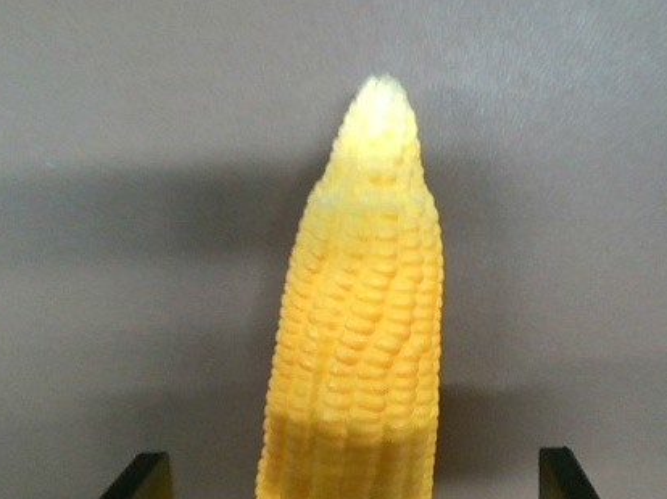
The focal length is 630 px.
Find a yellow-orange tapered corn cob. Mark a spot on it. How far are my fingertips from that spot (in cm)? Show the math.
Where the fingertips would meet: at (357, 457), depth ≈ 16.4 cm
Yellow-orange tapered corn cob: at (347, 466), depth ≈ 15.3 cm
Ahead = object depth − fingertip depth = 15.3 − 16.4 = -1.1 cm
Right of the fingertips ≈ -0.2 cm
Down from the fingertips ≈ -0.2 cm
Straight-line distance = √(ahead² + right² + down²) = √((-1.1)² + (-0.2)² + (-0.2)²) = 1.1 cm
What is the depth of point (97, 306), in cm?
19.1
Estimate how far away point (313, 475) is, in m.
0.154
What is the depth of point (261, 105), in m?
0.182
